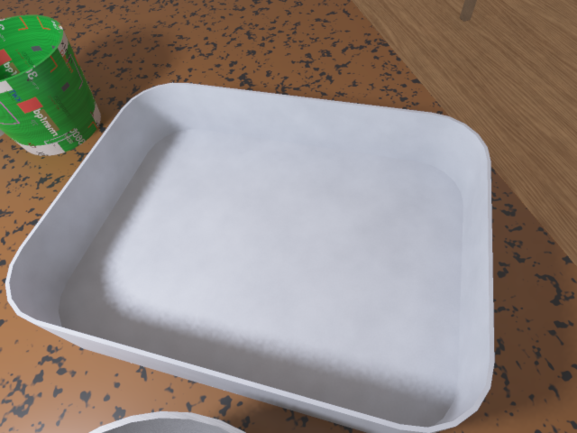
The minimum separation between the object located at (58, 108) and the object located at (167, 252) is 3 in.
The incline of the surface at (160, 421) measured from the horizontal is 80 deg.
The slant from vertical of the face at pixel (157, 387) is 90 deg.
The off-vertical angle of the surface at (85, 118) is 8 deg.
